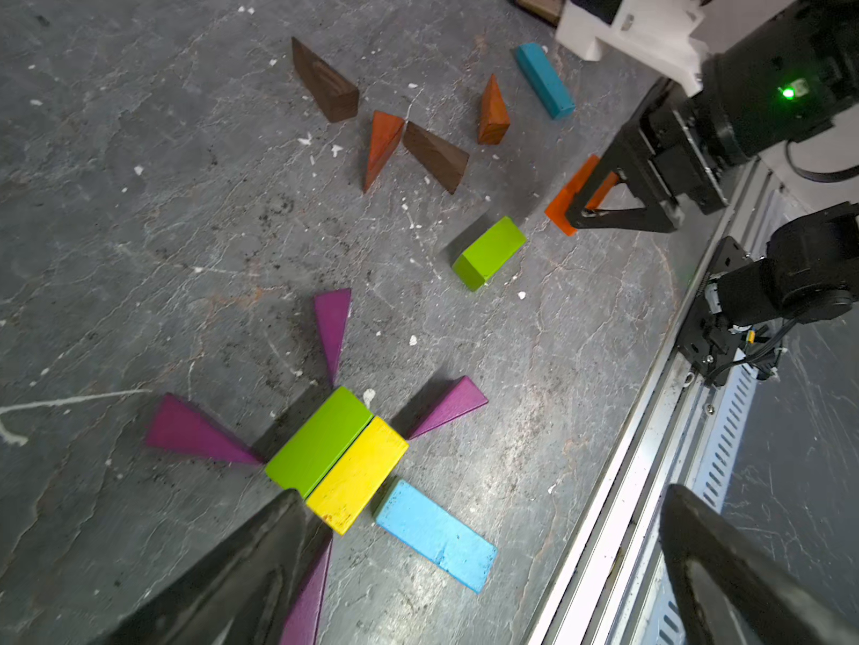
**Check whether the green rectangular brick at pixel <321, 442> sits less than 35 centimetres away from the jaw tips. (yes/no)**
Yes

**Right or left: which way to slide the gripper toward the long flat light-blue bar?**
Left

**Looking down the gripper's axis, how far ahead of the tips is the yellow rectangular brick at pixel <358, 474> (centimeters)?**
Approx. 9.2 centimetres

**What's the lateral misalignment of the yellow rectangular brick at pixel <358, 474> relative to the jaws (centimeters)?**
7.6 centimetres to the left

